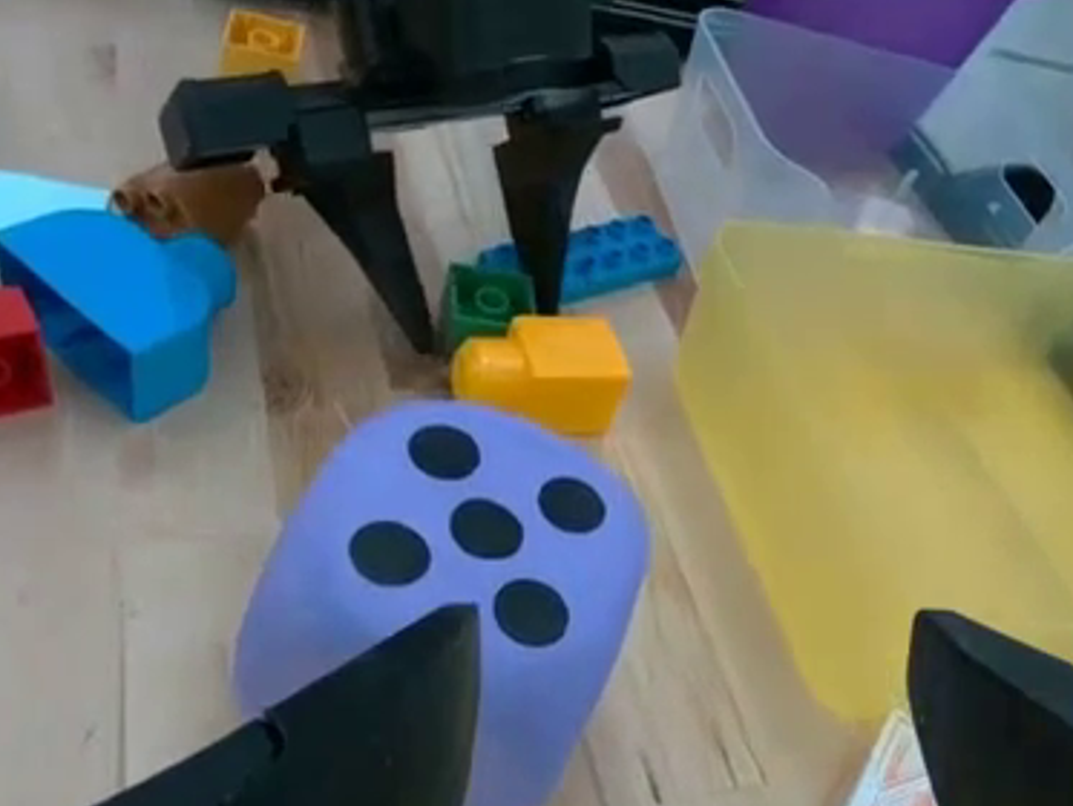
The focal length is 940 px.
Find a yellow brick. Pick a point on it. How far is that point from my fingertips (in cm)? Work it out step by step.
Where the fingertips would meet: pixel (702, 642), depth ~ 10.9 cm
Yellow brick: pixel (260, 38), depth ~ 41.3 cm
Forward = object depth - fingertip depth = 41.3 - 10.9 = 30.4 cm
Right of the fingertips ~ -16.6 cm
Down from the fingertips ~ -21.5 cm
Straight-line distance = sqrt(forward**2 + right**2 + down**2) = sqrt(30.4**2 + (-16.6)**2 + (-21.5)**2) = 40.8 cm
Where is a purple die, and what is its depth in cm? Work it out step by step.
Location: (458, 510)
Opposite edges: (283, 527), (606, 679)
Apparent size = sqrt((606 - 283)**2 + (679 - 527)**2) = 357 px
True size ~ 7.6 cm
Depth = focal length * true size / apparent size = 940 * 7.6 / 357 = 20.0 cm
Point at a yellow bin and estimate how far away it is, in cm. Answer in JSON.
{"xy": [996, 450], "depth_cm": 43.5}
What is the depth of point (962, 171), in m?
0.547
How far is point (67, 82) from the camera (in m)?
0.384
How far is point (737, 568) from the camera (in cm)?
33.6
